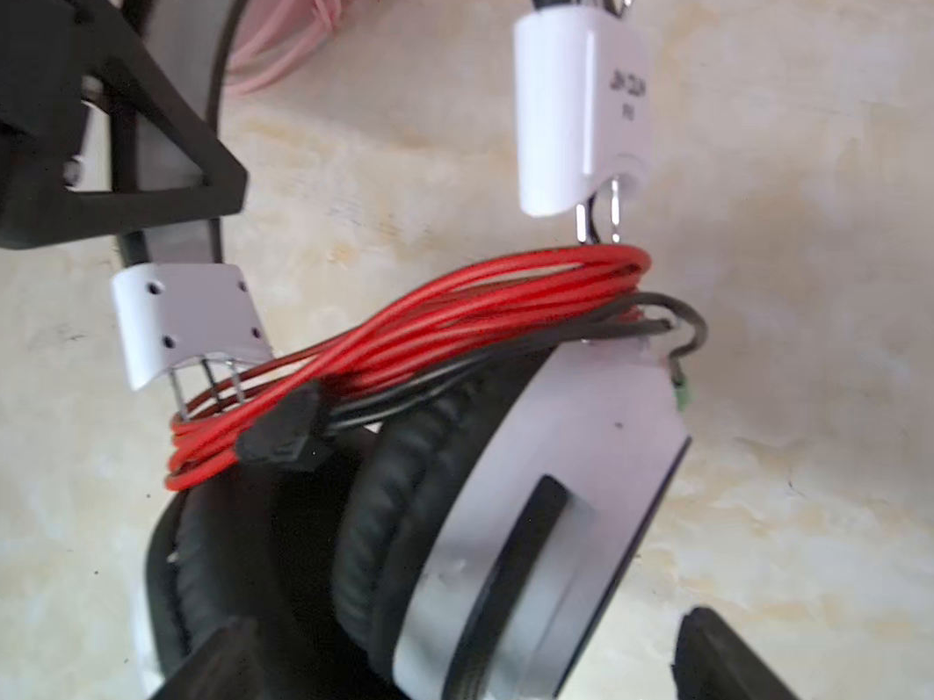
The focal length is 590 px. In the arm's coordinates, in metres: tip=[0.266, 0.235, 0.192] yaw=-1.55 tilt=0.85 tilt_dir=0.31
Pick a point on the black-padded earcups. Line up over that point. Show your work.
Black-padded earcups: pixel (467, 537)
Spot straight below the gripper: (478, 630)
Gap right in the image: about 0.000 m
Gap up in the image: about 0.015 m
Image right, in the arm's axes = (cos(yaw), sin(yaw)) = (cos(-1.55), sin(-1.55)) = (0.021, -1.000)
Image up, in the arm's axes = (-sin(yaw), cos(yaw)) = (1.000, 0.021)
Move = gap right * image right + gap up * image up = 0.000 * (0.021, -1.000) + 0.015 * (1.000, 0.021) = (0.015, 0.000) m
New position = tip + move = (0.266, 0.235) + (0.015, 0.000) = (0.281, 0.235) m
Length of the move = sqrt(0.015^2 + 0.000^2) = 0.015 m
Lined up before moving (within 0.02 m)? 0.015 < 0.02, so yes
